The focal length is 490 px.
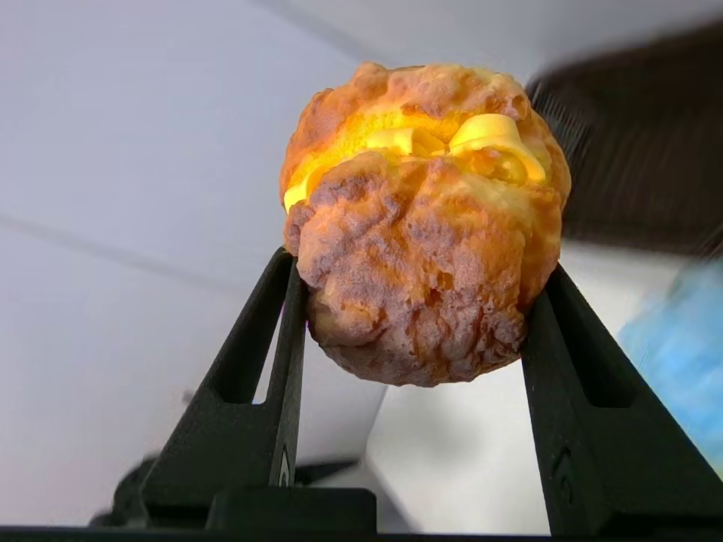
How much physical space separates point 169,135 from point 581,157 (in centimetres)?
48.5

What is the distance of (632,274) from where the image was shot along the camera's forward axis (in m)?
0.49

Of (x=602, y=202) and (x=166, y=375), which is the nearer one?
(x=602, y=202)

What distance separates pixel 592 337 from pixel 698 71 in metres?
0.44

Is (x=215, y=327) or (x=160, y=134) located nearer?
(x=160, y=134)

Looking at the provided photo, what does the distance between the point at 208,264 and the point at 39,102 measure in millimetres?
248

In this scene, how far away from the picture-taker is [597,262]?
0.53 metres

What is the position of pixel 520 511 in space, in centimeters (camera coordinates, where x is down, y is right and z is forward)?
(25.1, 16.5, 50.5)

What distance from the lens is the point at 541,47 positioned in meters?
0.55

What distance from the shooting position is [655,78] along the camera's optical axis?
1.489ft

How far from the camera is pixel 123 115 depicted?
54.0cm

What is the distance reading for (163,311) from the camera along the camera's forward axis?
0.63m

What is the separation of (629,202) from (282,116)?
15.71 inches

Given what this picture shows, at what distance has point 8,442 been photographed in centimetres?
63.5

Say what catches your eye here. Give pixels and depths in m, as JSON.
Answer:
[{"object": "bun", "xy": [421, 226], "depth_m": 0.105}]

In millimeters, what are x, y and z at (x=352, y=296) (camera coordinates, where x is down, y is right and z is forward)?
(6, -2, 110)

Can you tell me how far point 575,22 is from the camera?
19.04 inches

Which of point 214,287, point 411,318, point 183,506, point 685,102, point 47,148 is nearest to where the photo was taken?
point 183,506
